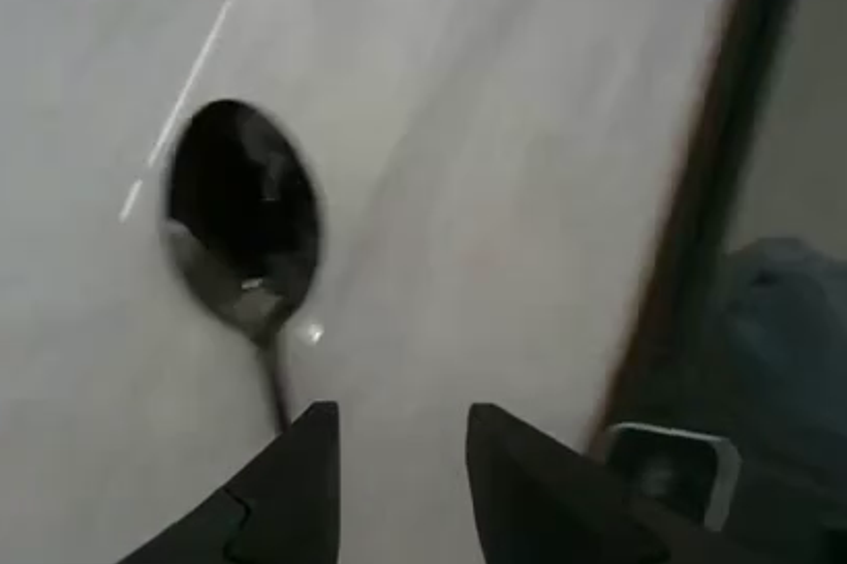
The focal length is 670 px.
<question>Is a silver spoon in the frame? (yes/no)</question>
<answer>Yes.</answer>
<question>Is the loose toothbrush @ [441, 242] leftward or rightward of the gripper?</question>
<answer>No loose toothbrush in view.</answer>
